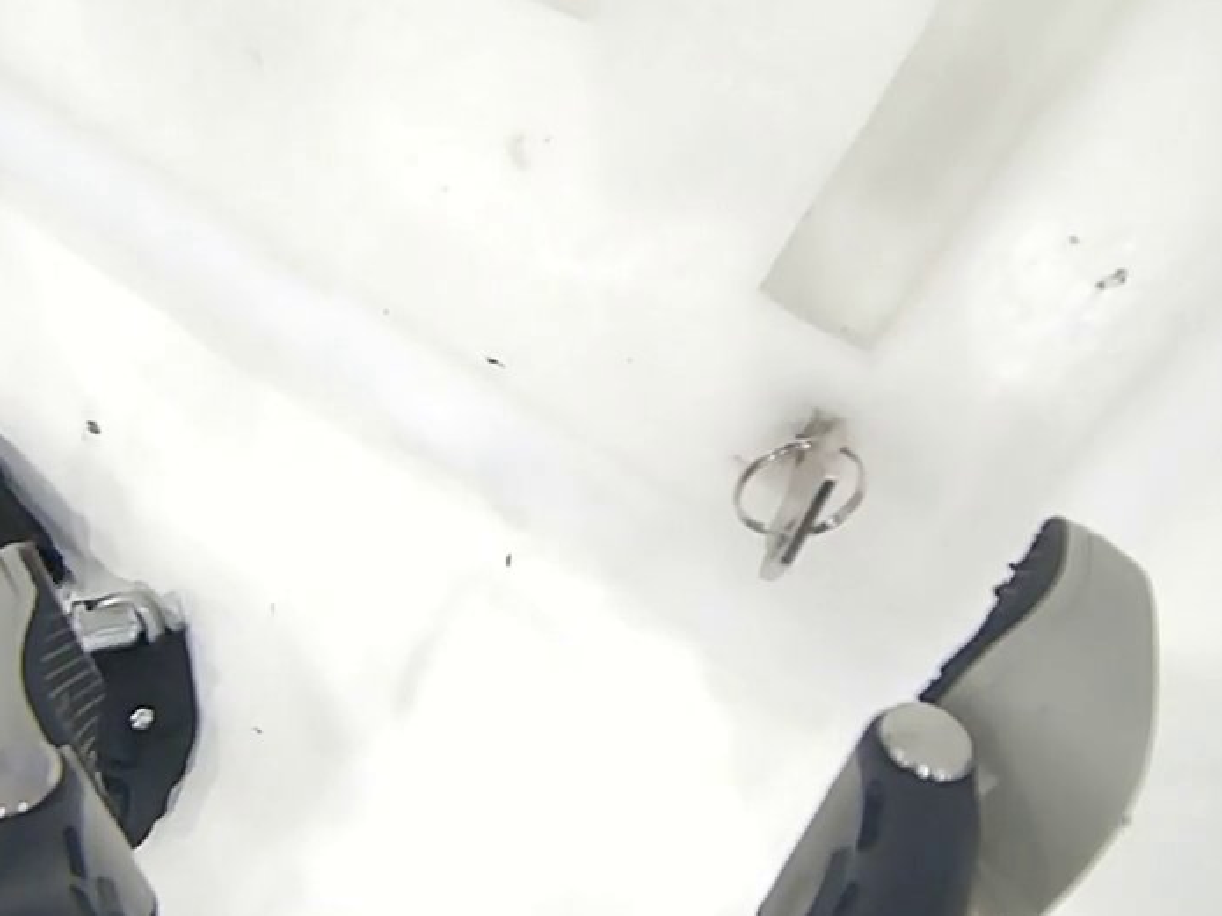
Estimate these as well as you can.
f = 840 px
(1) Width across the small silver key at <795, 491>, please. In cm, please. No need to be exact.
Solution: 2 cm
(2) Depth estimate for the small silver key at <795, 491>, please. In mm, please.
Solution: 151 mm
